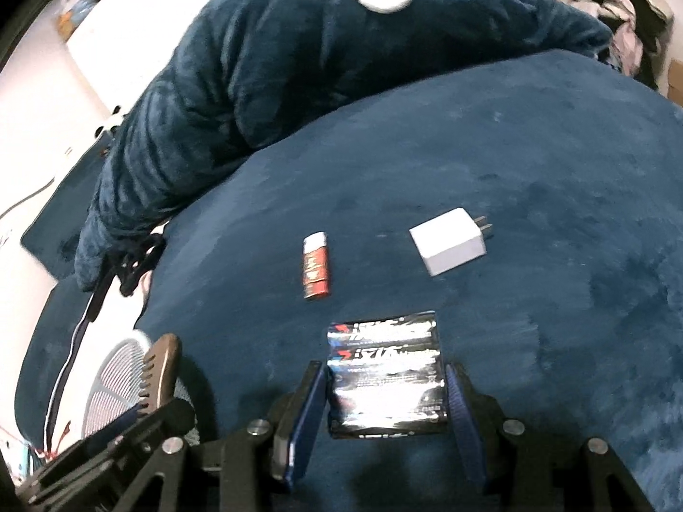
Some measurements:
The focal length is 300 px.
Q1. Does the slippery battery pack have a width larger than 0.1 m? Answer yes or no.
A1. no

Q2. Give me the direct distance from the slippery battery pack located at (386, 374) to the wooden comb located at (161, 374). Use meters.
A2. 0.115 m

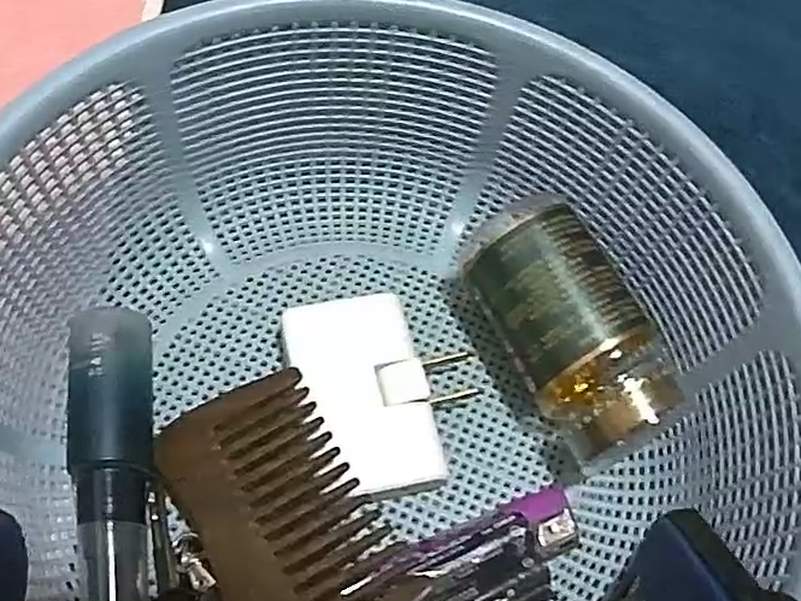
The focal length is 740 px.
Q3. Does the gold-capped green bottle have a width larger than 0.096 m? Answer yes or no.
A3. no

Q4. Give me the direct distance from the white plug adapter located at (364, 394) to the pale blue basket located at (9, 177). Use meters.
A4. 0.122 m

